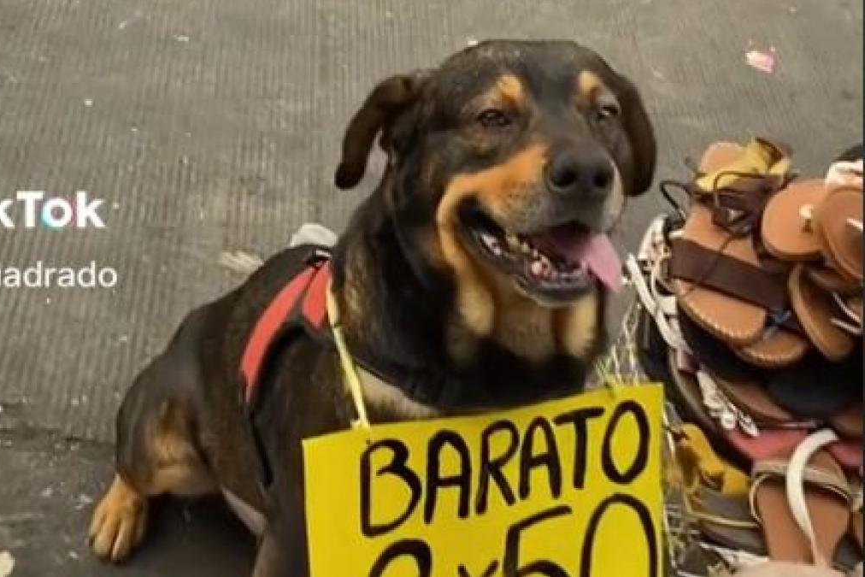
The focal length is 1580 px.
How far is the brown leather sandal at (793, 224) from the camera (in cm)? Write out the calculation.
Edge pixels: (799, 179), (799, 260)
Physical span ~ 11.7 cm
Apparent span = 260 - 179 = 81 px
Distance from the camera = focal length * physical span / apparent span = 1580 * 11.7 / 81 = 228.2 cm
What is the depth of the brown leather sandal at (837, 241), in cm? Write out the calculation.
Edge pixels: (846, 184), (846, 281)
Physical span ~ 13.2 cm
Apparent span = 281 - 184 = 97 px
Distance from the camera = focal length * physical span / apparent span = 1580 * 13.2 / 97 = 215.0 cm
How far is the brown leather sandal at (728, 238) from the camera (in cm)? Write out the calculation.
Edge pixels: (757, 138), (767, 367)
Physical span ~ 34.2 cm
Apparent span = sqrt((767 - 757)**2 + (367 - 138)**2) = 229 px
Distance from the camera = focal length * physical span / apparent span = 1580 * 34.2 / 229 = 236.0 cm
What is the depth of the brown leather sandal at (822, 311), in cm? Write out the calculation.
Edge pixels: (789, 273), (844, 358)
Physical span ~ 14.4 cm
Apparent span = sqrt((844 - 789)**2 + (358 - 273)**2) = 101 px
Distance from the camera = focal length * physical span / apparent span = 1580 * 14.4 / 101 = 225.3 cm
